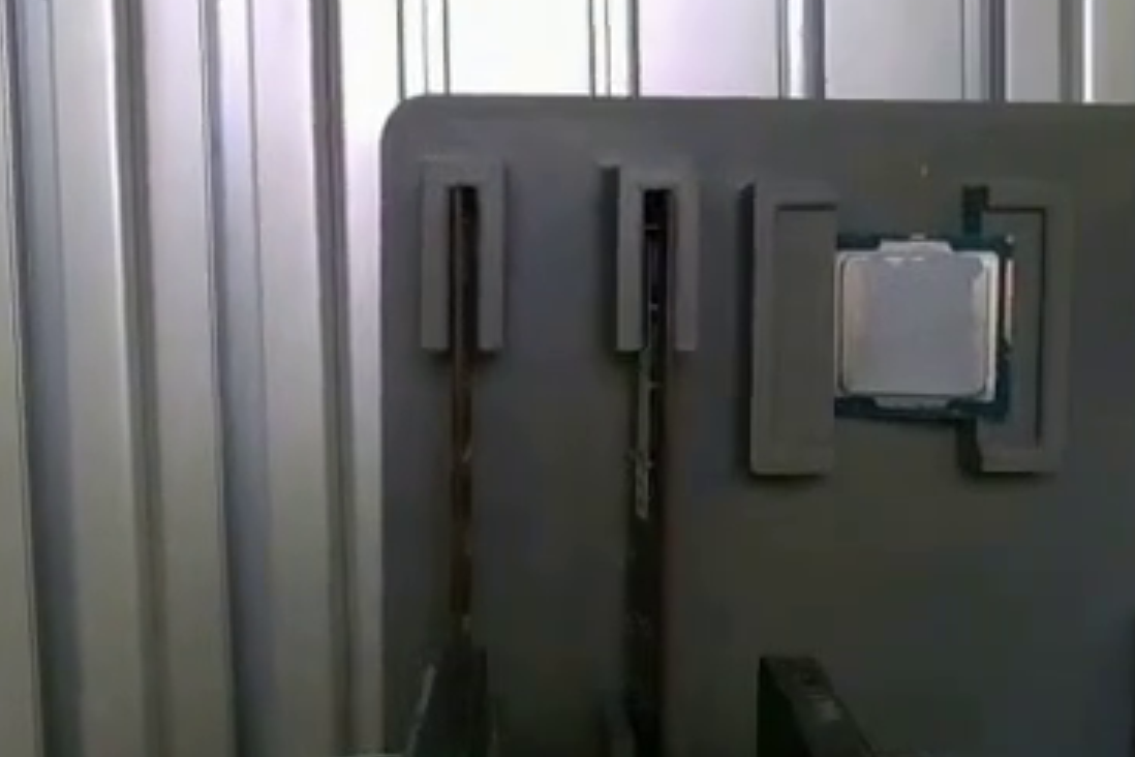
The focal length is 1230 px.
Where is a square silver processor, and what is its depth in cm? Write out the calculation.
Pixel: (919, 299)
Opposite edges: (919, 240), (919, 407)
Apparent size = 407 - 240 = 167 px
Actual size ≈ 3.3 cm
Depth = focal length * actual size / apparent size = 1230 * 3.3 / 167 = 24.3 cm
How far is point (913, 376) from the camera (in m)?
0.243
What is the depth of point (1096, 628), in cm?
25.6
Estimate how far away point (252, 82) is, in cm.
24.6
